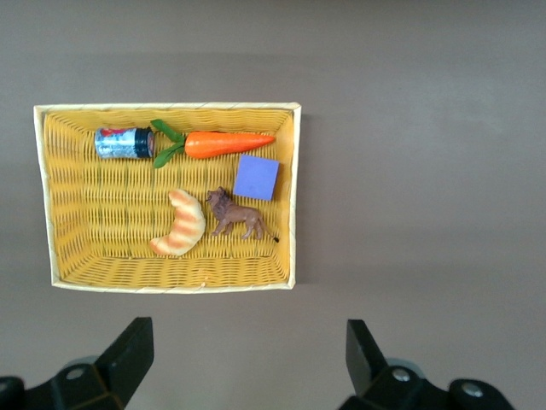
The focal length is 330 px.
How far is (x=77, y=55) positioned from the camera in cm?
53.1

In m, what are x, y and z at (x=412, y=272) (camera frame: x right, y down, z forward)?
(0.250, 0.120, 0.599)

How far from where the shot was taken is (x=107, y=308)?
0.592 metres

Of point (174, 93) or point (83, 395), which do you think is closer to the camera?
point (83, 395)

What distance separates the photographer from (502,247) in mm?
598

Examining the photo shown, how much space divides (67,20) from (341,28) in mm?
441

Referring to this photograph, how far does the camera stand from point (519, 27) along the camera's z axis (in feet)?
1.797

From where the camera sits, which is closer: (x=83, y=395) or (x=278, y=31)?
(x=83, y=395)

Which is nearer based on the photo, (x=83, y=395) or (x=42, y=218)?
(x=83, y=395)

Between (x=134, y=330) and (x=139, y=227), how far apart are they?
1.544 ft

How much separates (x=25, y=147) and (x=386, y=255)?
2.134ft

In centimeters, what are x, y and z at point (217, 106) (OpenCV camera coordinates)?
(-8.5, -14.7, 48.5)

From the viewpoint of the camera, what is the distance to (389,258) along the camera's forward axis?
1.951ft

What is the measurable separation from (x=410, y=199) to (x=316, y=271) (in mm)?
209

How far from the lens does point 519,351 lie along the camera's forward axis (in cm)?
62.6

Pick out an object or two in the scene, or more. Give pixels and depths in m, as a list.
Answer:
- yellow basket (291,196): 0.507 m

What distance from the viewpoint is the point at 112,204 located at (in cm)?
56.2

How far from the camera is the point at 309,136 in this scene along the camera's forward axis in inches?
22.11
